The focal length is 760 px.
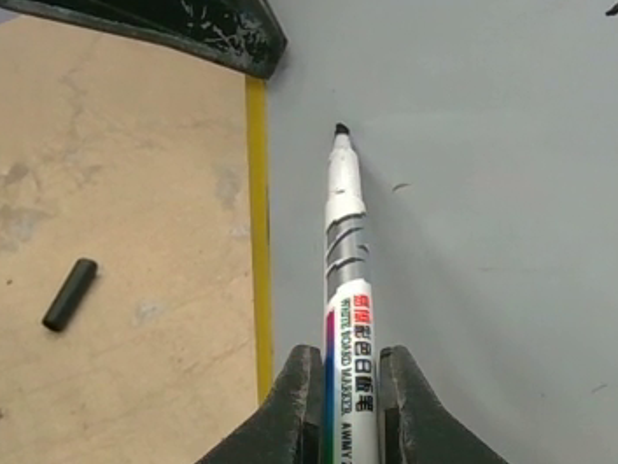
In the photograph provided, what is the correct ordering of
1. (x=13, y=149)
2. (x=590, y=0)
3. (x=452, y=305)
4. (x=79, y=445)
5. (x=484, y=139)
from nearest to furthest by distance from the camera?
(x=590, y=0) → (x=484, y=139) → (x=452, y=305) → (x=79, y=445) → (x=13, y=149)

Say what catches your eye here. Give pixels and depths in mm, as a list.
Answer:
- white marker (349, 246): 168 mm
- black marker cap (69, 296): 402 mm

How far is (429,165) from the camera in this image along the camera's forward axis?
0.203 m

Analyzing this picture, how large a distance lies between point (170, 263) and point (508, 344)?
0.242 metres

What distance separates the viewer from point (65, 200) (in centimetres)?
46.6

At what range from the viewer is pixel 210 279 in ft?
1.330

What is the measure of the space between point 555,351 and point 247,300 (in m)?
0.208

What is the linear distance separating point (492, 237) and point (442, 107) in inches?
1.47

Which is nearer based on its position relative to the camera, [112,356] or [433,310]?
[433,310]

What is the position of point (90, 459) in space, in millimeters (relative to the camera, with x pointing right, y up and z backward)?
(-98, -102, -342)

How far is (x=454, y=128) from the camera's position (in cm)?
19.5

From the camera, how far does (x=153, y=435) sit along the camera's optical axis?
34.6 cm

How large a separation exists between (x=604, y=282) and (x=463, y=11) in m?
0.077

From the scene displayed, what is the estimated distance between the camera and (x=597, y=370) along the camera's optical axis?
0.203m

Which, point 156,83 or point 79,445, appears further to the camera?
point 156,83

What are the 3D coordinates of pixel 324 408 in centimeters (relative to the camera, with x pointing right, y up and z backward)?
(0.3, -2.9, -12.5)

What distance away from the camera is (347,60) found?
0.662ft

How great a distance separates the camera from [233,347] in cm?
37.2
